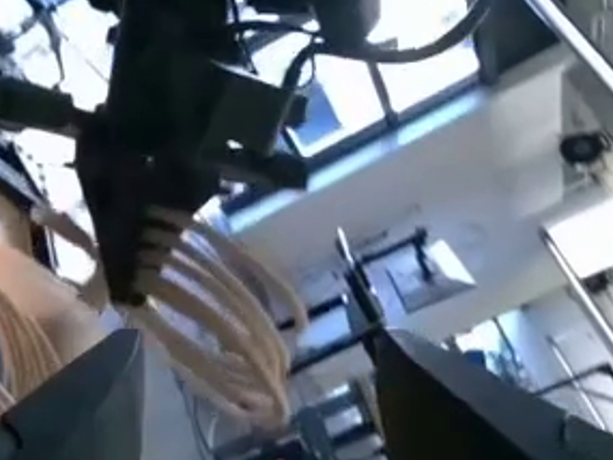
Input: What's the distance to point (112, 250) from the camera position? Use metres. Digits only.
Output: 0.338
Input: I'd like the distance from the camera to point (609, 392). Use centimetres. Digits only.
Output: 423.1
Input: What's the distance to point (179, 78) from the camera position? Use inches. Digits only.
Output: 12.9
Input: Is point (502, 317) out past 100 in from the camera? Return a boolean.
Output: True
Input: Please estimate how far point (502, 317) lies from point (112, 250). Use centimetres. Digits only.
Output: 552.0
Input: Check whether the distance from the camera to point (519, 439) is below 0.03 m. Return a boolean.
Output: False
